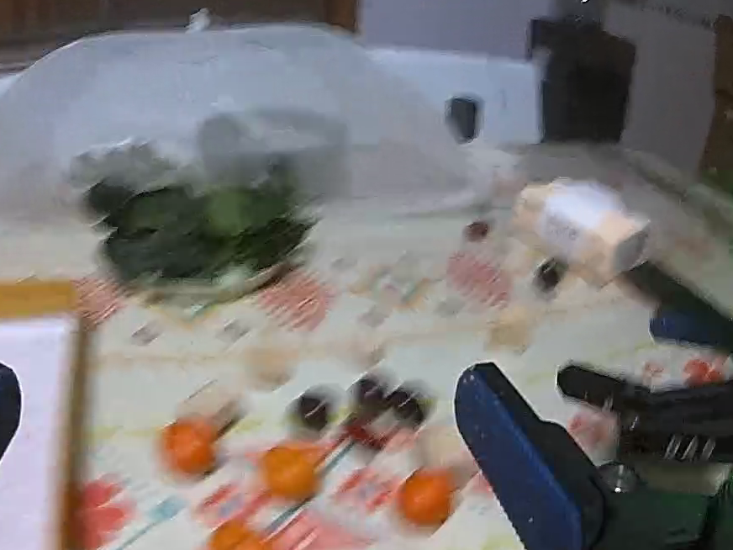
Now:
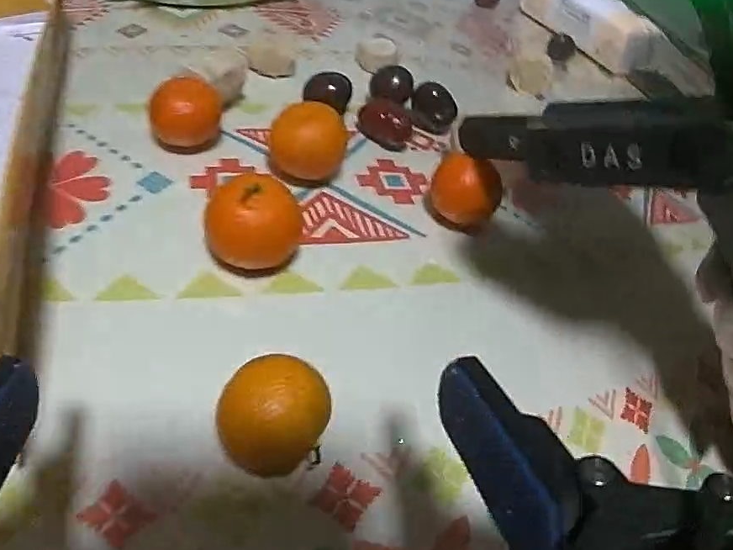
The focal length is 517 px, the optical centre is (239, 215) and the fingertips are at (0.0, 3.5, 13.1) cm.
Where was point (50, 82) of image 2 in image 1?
[74, 403]
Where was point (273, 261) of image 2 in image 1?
out of view
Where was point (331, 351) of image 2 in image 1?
out of view
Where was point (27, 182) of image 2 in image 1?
[61, 510]
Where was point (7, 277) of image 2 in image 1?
out of view
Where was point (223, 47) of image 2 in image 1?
[224, 358]
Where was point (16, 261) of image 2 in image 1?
out of view
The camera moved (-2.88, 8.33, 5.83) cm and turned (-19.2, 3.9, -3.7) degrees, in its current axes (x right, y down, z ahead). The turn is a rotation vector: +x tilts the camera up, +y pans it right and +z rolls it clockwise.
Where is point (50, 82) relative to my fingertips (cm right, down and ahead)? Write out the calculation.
In image 1: (74, 403)
Lens distortion: too large to triangulate
Depth ≈ 24.9 cm
Right of the camera ≈ -9.8 cm
Down from the camera ≈ -6.9 cm
Offset = (right, down, depth) - fingertips = (-9.8, -6.9, 24.9) - (0.0, 3.5, 13.1) = (-9.8, -10.4, 11.8) cm
Between the fingers? no
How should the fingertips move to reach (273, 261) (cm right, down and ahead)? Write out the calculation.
In image 1: out of view, so can't triangulate
Depth ≈ 18.6 cm
Right of the camera = (x - centre x) · depth / focal length = (273 - 239) · 18.6 / 517 = 1.2 cm
Down from the camera = (y - centre y) · depth / focal length = (261 - 215) · 18.6 / 517 = 1.7 cm
Offset = (right, down, depth) - fingertips = (1.2, 1.7, 18.6) - (0.0, 3.5, 13.1) = (1.2, -1.8, 5.5) cm
Between the fingers? no
